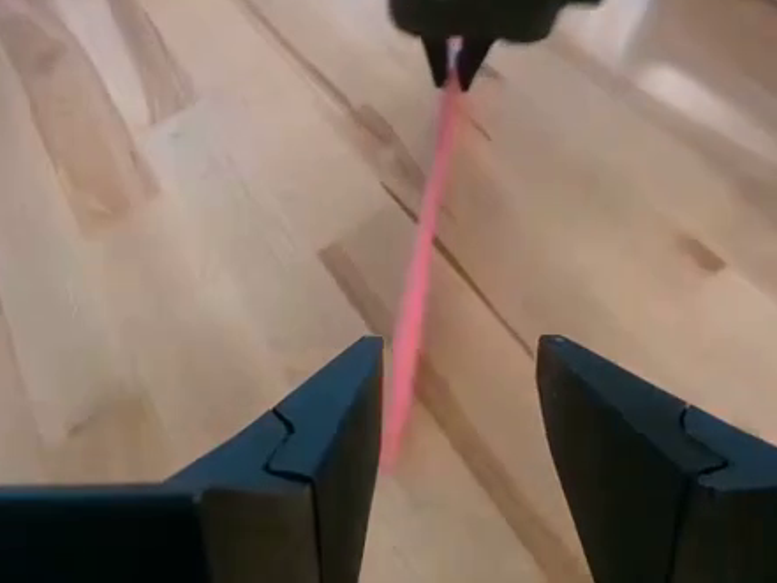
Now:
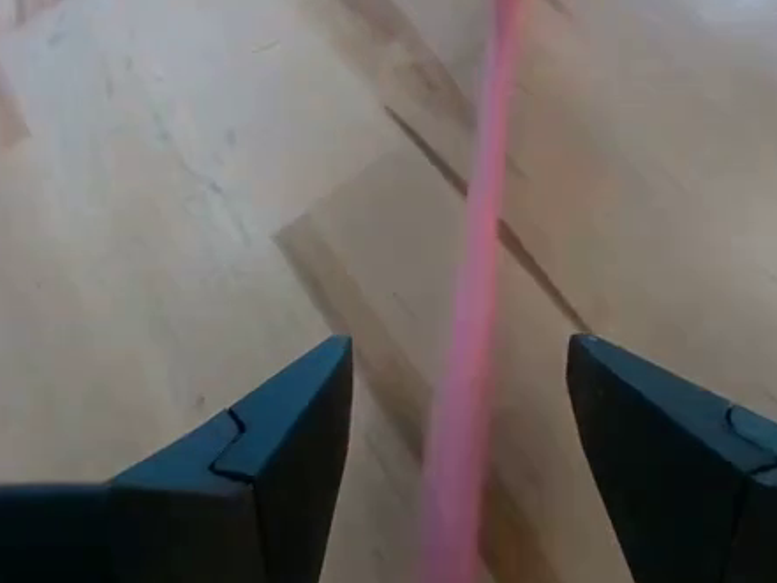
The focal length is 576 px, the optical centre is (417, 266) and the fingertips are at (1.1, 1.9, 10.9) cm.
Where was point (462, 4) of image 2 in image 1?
[422, 125]
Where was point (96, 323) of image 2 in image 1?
[213, 306]
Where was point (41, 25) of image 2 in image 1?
[167, 126]
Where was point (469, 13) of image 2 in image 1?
[426, 130]
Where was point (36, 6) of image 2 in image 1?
[162, 114]
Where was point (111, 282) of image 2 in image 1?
[221, 282]
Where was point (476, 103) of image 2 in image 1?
[433, 182]
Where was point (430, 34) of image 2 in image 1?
[408, 143]
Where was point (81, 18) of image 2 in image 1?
[194, 123]
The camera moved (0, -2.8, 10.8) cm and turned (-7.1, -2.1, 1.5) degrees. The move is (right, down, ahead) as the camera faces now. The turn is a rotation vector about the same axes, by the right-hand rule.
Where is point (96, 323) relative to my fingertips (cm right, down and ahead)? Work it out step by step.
Same point in image 1: (213, 306)
Lens distortion: small
Corrected for the turn = (213, 306) rotated by (7.1, 2.1, -1.5) degrees = (237, 239)
Shift in x = 237 - 96 = 141 px
Pixels from centre = 237 - 417 = -180 px
Depth = (focal length * move right - pixels from centre * move ahead) / shift = (576 * 0 - (-180) * 10.8) / 141 = (0 - (-1944)) / 141 = 1944 / 141 = 13.8 cm
Right of the camera = (x - centre x) * depth / focal length = (96 - 417) * 13.8 / 576 = -7.7 cm
Down from the camera = (y - centre y) * depth / focal length = (323 - 266) * 13.8 / 576 = 1.4 cm
Offset = (right, down, depth) - fingertips = (-7.7, 1.4, 13.8) - (1.1, 1.9, 10.9) = (-8.8, -0.5, 2.9) cm
Would closing now pinch that exact spot? no
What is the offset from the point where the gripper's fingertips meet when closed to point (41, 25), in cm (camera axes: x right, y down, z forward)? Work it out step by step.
Same point in image 1: (167, 126)
Lens distortion: small
Corrected for the turn = (167, 126) rotated by (7.1, 2.1, -1.5) degrees = (178, 57)
Shift in x = 178 - 41 = 137 px
Pixels from centre = 178 - 417 = -239 px
Depth = (focal length * move right - pixels from centre * move ahead) / shift = (576 * 0 - (-239) * 10.8) / 137 = (0 - (-2581.2)) / 137 = 2581.2 / 137 = 18.8 cm
Right of the camera: about -12.5 cm
Down from the camera: about -8.0 cm
Offset = (right, down, depth) - fingertips = (-12.5, -8.0, 18.8) - (1.1, 1.9, 10.9) = (-13.6, -9.9, 7.9) cm
Would closing now pinch that exact spot? no
